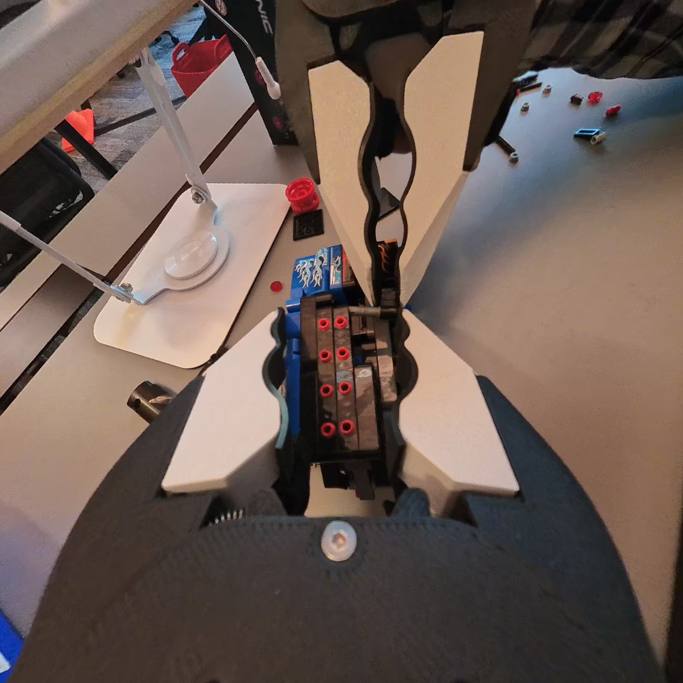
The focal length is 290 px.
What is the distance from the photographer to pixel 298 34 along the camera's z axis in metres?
0.111

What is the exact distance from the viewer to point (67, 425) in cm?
26.2

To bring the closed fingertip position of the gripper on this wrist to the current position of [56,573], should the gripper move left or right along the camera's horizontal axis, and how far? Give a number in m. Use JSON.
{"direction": "left", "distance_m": 0.048}

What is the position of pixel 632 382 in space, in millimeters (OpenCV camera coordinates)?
(173, 24, 171)

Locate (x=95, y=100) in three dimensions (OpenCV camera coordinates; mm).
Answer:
(-2353, -2306, 2745)

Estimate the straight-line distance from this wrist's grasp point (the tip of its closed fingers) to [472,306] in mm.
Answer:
117

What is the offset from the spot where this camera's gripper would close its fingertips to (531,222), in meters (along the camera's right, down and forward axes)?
(0.153, -0.081, 0.080)

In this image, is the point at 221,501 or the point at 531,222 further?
the point at 531,222

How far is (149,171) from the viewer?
0.422 meters

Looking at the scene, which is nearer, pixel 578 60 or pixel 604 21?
pixel 604 21

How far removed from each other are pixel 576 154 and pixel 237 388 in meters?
0.336

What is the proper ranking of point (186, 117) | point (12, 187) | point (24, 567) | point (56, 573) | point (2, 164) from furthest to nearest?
1. point (12, 187)
2. point (186, 117)
3. point (24, 567)
4. point (2, 164)
5. point (56, 573)

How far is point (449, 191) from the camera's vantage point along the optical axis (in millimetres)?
115

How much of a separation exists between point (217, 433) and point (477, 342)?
0.604ft

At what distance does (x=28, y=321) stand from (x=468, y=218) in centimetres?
50.0

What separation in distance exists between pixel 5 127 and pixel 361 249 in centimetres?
18.9

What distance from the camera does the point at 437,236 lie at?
12.8 cm

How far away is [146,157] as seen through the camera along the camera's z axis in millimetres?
442

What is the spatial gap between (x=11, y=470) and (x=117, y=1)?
0.361 meters

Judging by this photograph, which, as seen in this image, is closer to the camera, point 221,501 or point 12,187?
point 221,501

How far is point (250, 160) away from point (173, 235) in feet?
0.457

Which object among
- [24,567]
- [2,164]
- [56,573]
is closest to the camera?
[56,573]

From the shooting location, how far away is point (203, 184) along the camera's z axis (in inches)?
12.11

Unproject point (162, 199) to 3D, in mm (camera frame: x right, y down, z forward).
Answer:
(-240, -190, 382)

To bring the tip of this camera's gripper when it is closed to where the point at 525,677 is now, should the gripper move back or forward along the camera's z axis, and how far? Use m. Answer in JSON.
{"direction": "back", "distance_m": 0.115}

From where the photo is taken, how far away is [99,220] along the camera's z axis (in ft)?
1.312

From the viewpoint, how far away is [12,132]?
14.7cm
